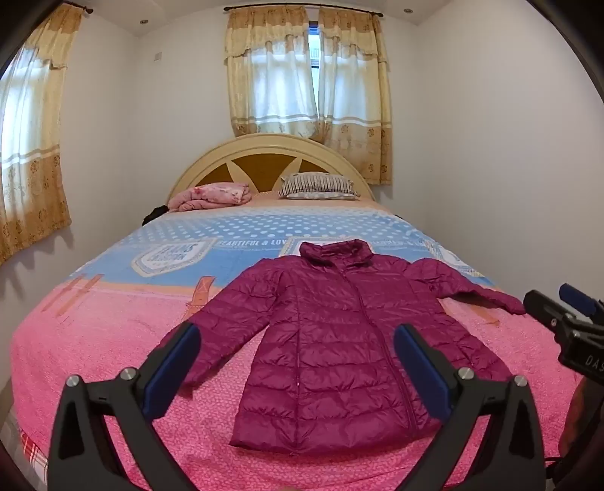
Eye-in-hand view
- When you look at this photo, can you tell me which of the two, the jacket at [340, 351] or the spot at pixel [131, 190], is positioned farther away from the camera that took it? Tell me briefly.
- the spot at pixel [131, 190]
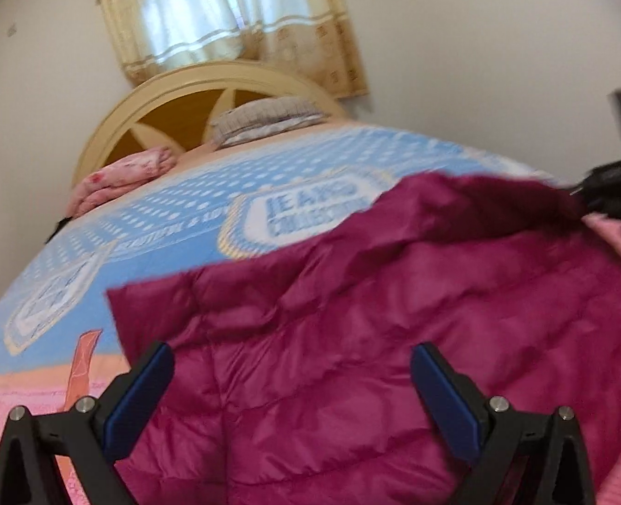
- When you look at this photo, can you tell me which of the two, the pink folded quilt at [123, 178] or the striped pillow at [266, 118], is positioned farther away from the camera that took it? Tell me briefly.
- the striped pillow
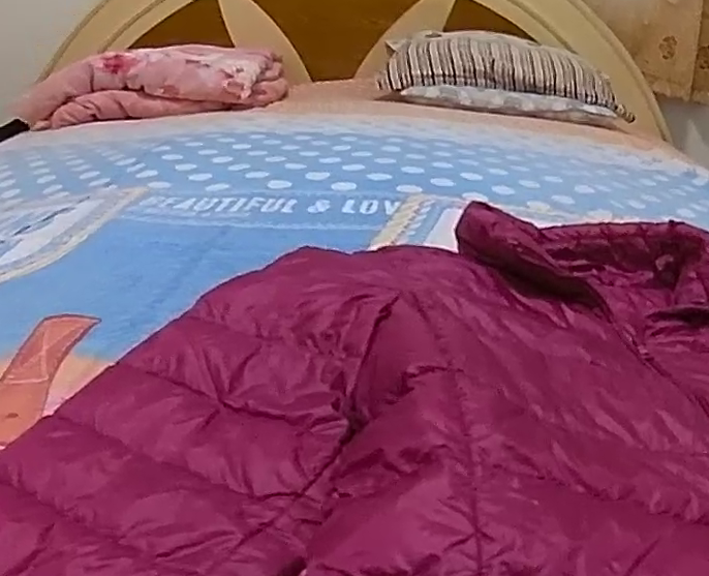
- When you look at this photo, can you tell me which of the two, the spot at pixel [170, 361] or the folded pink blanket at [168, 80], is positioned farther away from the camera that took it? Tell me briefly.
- the folded pink blanket at [168, 80]
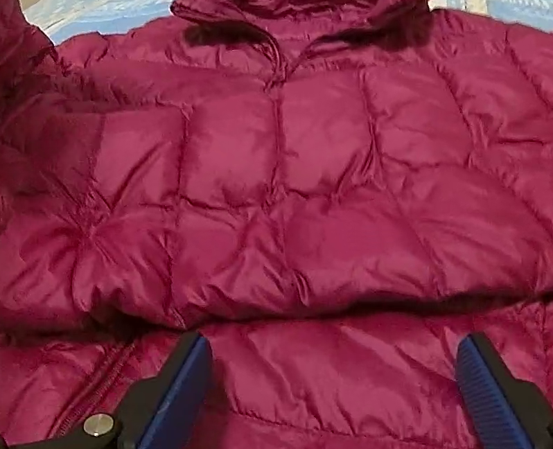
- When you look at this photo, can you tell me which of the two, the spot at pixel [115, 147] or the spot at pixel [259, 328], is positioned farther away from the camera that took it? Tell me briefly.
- the spot at pixel [115, 147]
